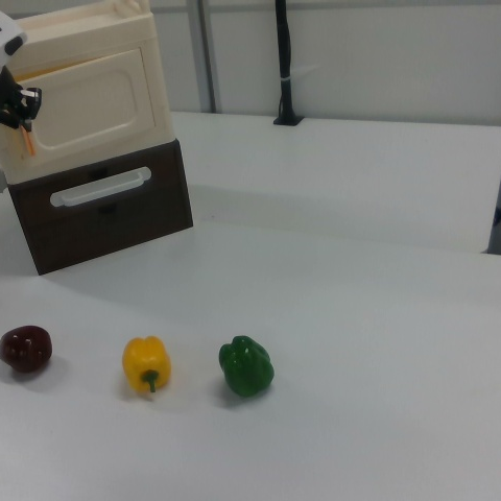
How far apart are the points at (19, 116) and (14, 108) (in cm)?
2.9
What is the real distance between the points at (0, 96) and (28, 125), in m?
0.13
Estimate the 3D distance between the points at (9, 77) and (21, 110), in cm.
9.7
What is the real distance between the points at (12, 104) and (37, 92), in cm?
4.6
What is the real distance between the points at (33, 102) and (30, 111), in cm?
2.8
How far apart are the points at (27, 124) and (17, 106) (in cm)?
6.4
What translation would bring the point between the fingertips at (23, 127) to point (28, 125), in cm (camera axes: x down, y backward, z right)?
0.0, 1.8, 1.4
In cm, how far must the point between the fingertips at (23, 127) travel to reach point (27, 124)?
2.5
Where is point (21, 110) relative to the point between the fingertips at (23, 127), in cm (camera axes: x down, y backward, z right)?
-2.1, 4.7, 1.1
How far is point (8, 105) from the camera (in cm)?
102.1
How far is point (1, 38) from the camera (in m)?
0.92
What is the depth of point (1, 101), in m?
0.99
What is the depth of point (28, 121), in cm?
109.5
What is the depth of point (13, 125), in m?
1.10
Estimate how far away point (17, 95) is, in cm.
101.1
